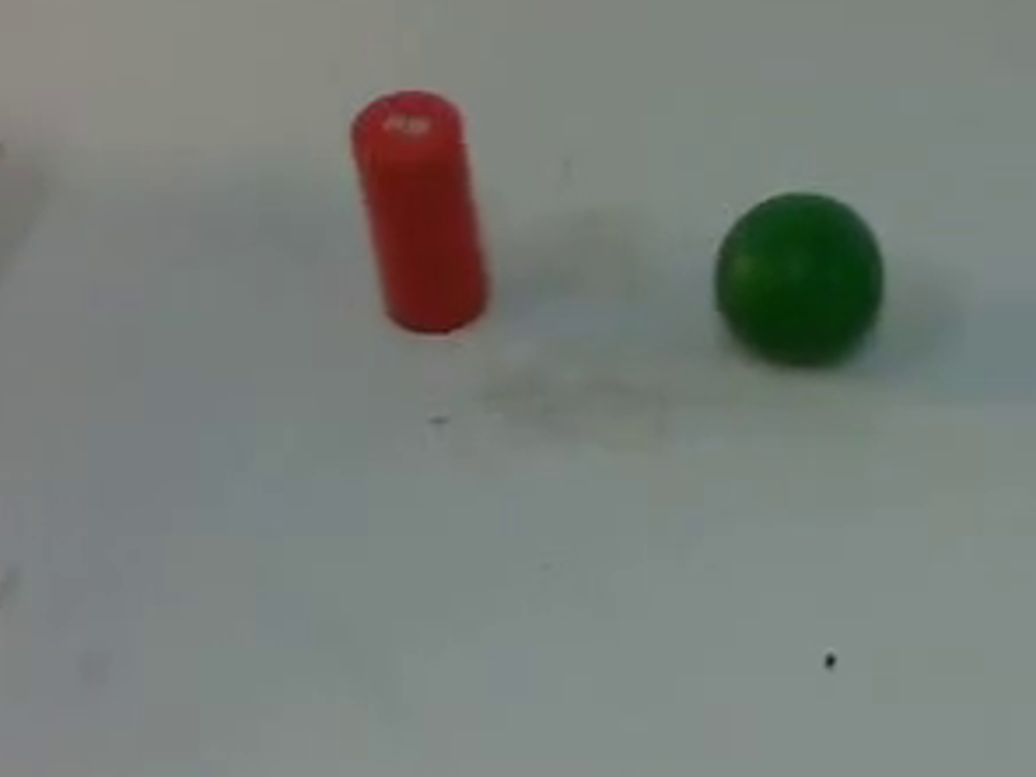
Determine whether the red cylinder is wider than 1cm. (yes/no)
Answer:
Yes.
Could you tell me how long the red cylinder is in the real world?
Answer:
Approx. 6.4cm.
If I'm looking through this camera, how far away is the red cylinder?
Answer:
Approx. 53.6cm.
